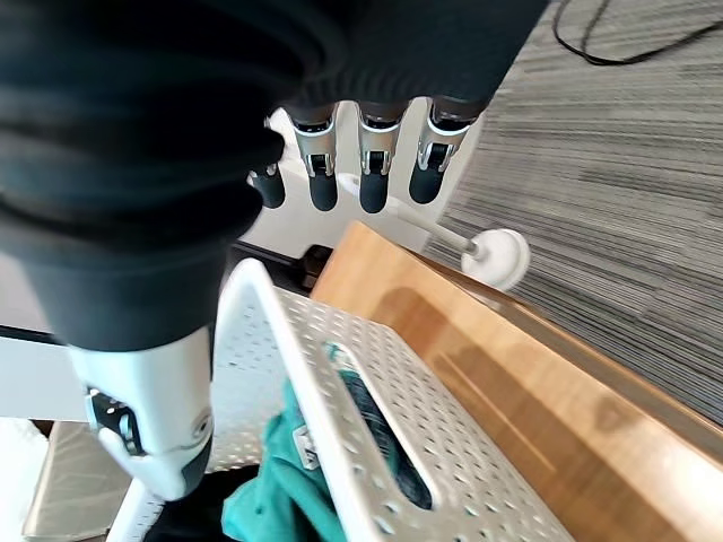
Input: Now find how far the surface at (x=453, y=53) is from the surface at (x=371, y=53). Give it in millimeters.
Output: 20 millimeters
Input: Can you tell me whether the surface at (x=384, y=305) or the surface at (x=453, y=53) is closer to the camera?
Output: the surface at (x=453, y=53)
Input: What's the depth to the surface at (x=364, y=27)? Give it in millimeters.
Output: 67 millimeters
